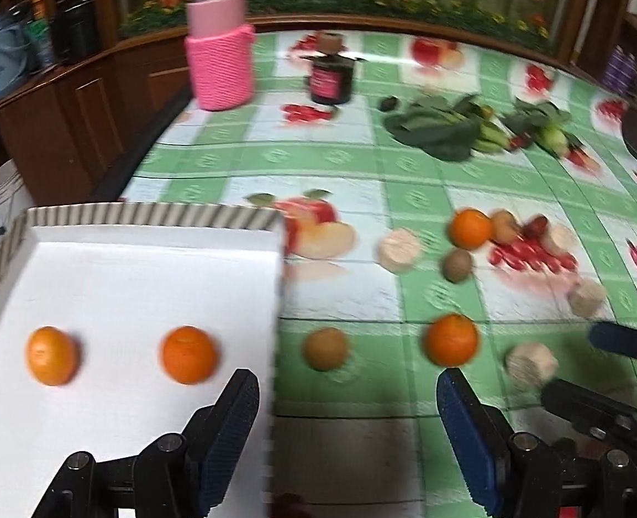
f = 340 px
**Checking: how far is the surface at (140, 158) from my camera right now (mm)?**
310 mm

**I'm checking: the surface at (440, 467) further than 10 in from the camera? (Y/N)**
N

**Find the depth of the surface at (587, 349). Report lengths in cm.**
18.2 cm

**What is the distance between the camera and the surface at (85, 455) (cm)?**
6.4 cm

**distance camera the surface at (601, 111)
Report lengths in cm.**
44.7 cm

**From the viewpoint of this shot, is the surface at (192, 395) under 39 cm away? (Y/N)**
Y

